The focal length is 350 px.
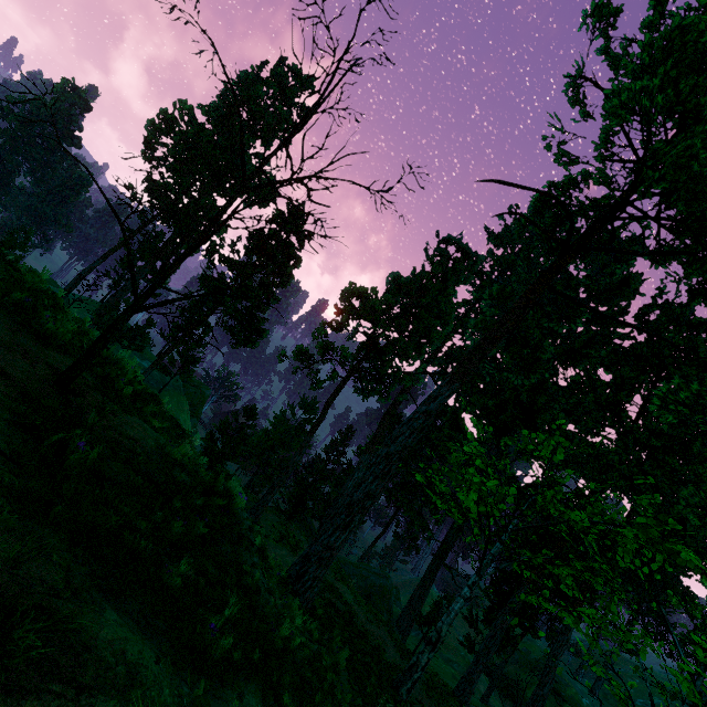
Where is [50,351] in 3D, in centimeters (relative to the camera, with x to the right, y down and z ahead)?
(-435, -2, 507)

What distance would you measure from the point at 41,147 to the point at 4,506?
10574 centimetres

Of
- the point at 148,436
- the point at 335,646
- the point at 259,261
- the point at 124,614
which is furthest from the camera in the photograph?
the point at 259,261

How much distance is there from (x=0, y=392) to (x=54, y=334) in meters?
2.09

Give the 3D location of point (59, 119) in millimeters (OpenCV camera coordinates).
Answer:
(-62357, -49488, 74875)

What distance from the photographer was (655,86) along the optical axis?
9.88 meters

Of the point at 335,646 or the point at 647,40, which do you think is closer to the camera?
the point at 335,646

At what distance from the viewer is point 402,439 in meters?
12.9

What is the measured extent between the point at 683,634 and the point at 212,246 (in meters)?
64.4

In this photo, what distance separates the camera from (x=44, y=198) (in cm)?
7231

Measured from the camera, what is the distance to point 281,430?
4641 centimetres

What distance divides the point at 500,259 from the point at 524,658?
66.9m

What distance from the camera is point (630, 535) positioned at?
1028 cm

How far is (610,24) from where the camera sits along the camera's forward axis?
14461 millimetres

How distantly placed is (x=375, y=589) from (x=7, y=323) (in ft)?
110

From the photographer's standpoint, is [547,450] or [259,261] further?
[259,261]

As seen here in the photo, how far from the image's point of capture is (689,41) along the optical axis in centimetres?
1054

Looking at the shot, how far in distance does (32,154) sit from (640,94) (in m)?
104

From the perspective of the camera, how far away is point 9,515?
2436 millimetres

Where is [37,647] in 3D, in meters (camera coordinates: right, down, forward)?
(-1.57, 1.46, 1.75)

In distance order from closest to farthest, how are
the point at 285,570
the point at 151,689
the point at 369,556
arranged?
the point at 151,689 → the point at 285,570 → the point at 369,556

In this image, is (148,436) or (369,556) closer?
(148,436)

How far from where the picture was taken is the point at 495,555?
13.7 meters
